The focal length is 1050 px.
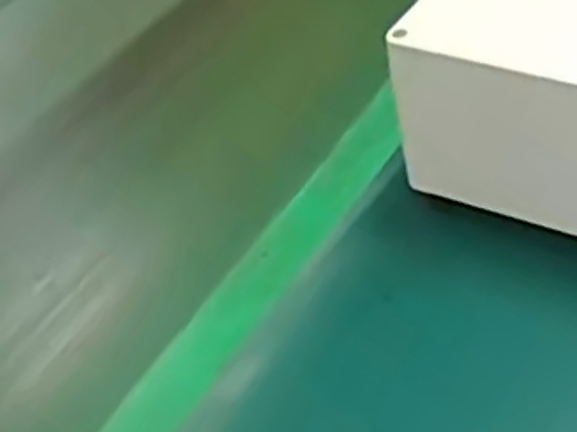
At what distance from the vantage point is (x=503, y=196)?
1.613ft

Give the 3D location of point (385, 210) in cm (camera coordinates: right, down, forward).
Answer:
(4.9, -0.3, 52.6)

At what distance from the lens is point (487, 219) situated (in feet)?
1.66

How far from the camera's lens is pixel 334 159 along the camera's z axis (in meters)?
0.57

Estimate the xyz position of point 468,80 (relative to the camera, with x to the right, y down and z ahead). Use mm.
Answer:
(80, -60, 460)

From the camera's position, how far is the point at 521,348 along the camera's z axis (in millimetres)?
501

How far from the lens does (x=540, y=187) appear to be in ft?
1.55

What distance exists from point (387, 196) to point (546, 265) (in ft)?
0.29

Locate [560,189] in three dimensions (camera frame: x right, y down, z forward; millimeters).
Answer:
(124, -12, 467)

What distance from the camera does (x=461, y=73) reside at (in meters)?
0.46

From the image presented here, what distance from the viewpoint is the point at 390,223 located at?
52.0 cm

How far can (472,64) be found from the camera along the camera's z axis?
454mm

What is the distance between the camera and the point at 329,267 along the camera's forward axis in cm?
51.7
